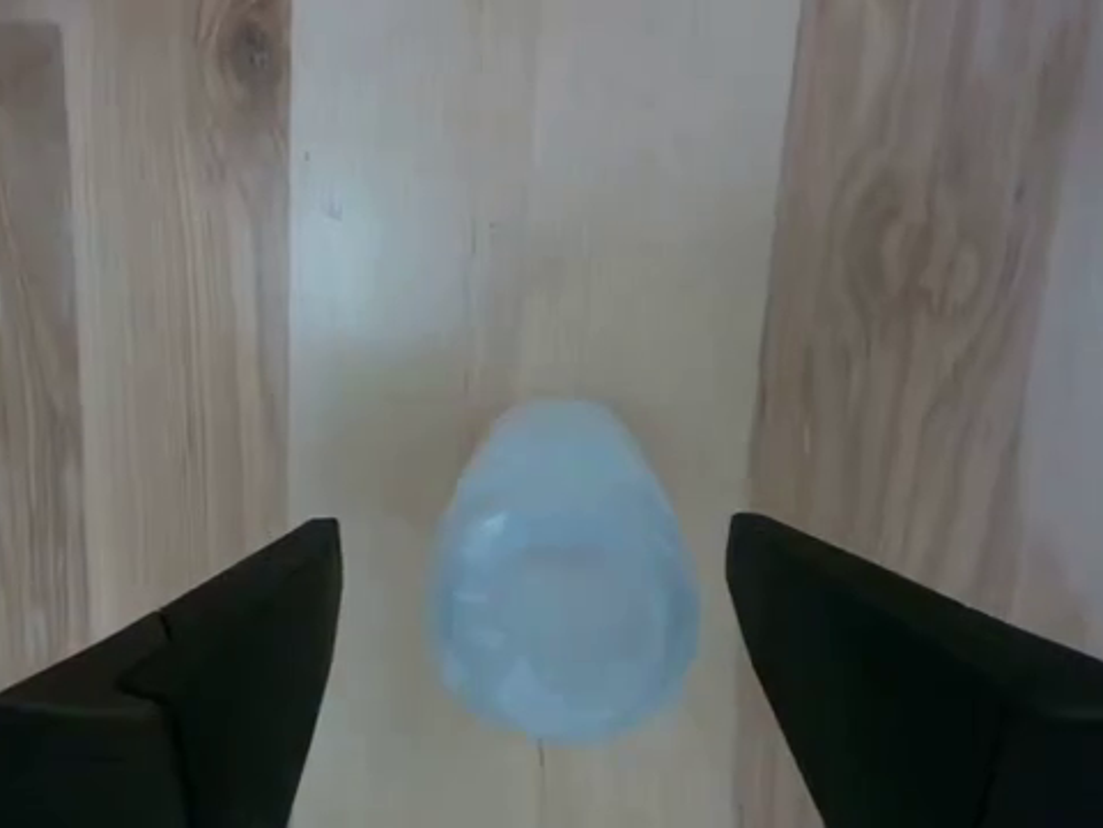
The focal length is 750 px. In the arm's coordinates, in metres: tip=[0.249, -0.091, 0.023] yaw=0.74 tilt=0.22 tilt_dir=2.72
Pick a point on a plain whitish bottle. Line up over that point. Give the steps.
Plain whitish bottle: at (561, 571)
Going straight down, the gripper lands at: (532, 552)
Offset right in the image ~ 0.003 m
Offset up in the image ~ 0.004 m
Image right, in the arm's axes = (cos(yaw), sin(yaw)) = (cos(0.74), sin(0.74)) = (0.738, 0.674)
Image up, in the arm's axes = (-sin(yaw), cos(yaw)) = (-0.674, 0.738)
Move = offset right * image right + offset up * image up = 0.003 * (0.738, 0.674) + 0.004 * (-0.674, 0.738) = (0.000, 0.005) m
New position = tip + move = (0.249, -0.091) + (0.000, 0.005) = (0.249, -0.086) m
Length of the move = sqrt(0.000**2 + 0.005**2) = 0.005 m
Lined up already (within 0.02 m)? 0.005 < 0.02, so yes
